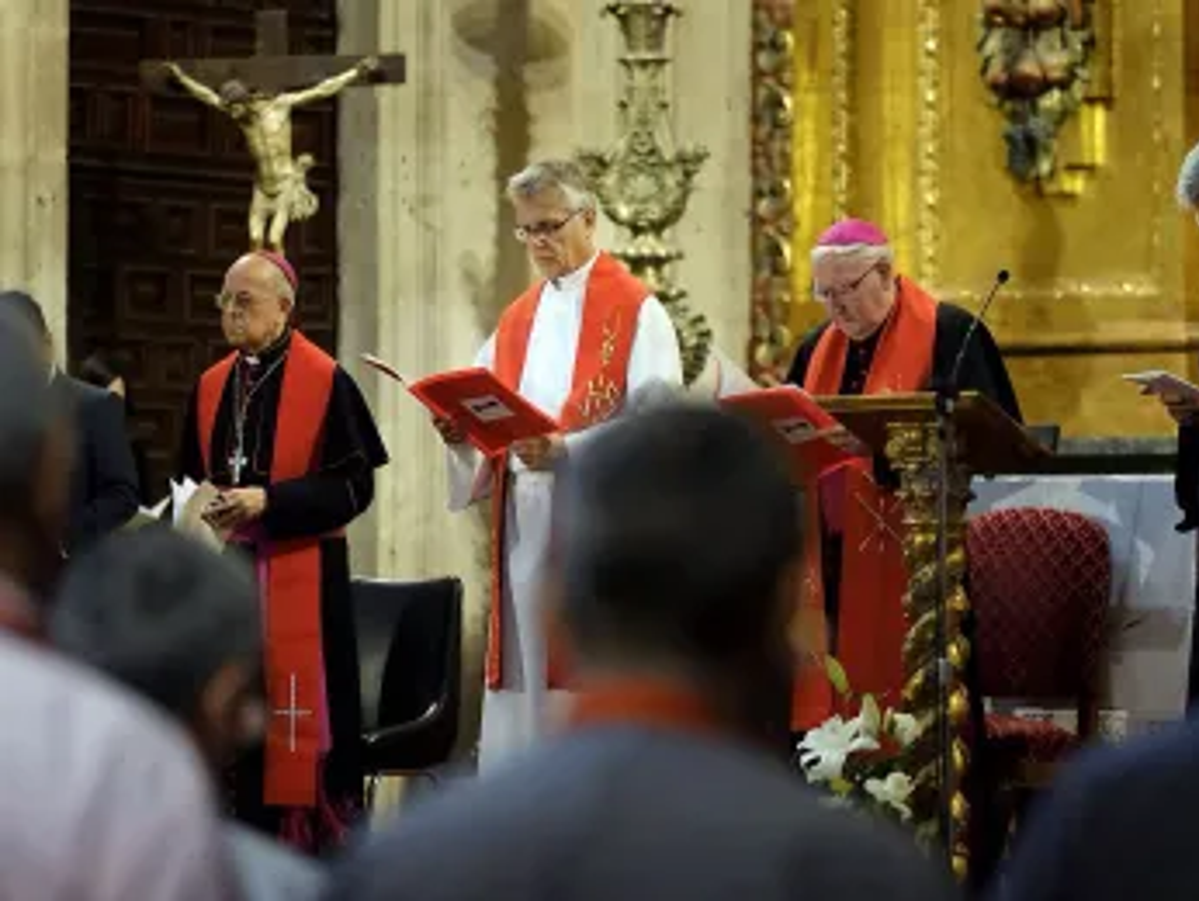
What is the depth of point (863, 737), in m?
12.51
